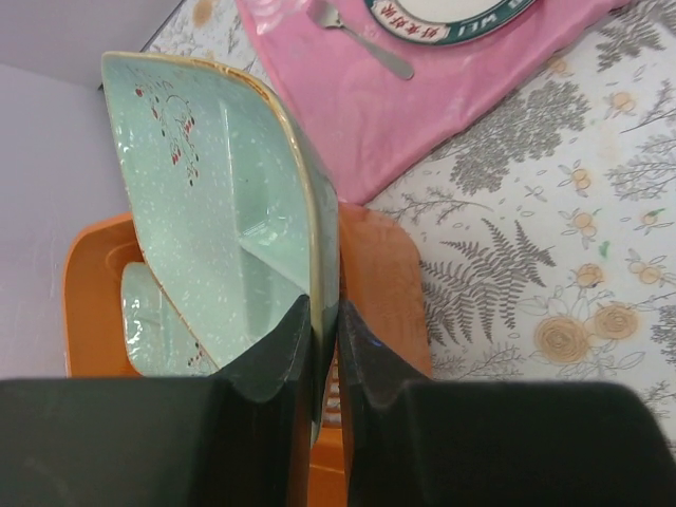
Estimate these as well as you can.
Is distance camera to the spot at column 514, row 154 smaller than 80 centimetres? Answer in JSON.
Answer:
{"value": true}
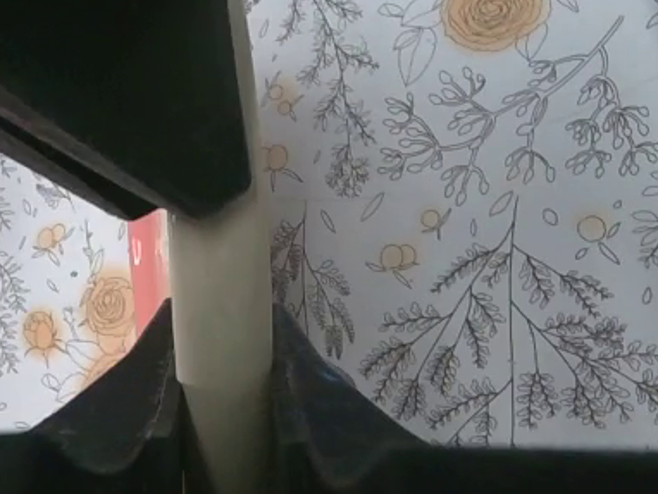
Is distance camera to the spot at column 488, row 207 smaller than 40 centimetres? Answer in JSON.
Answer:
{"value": true}
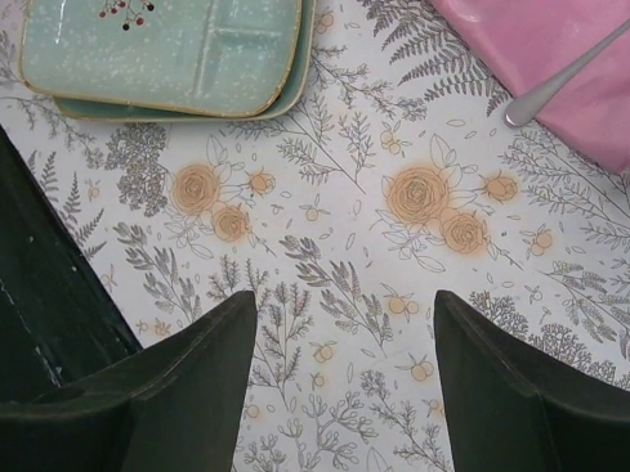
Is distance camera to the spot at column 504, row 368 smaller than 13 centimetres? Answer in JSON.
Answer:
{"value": true}
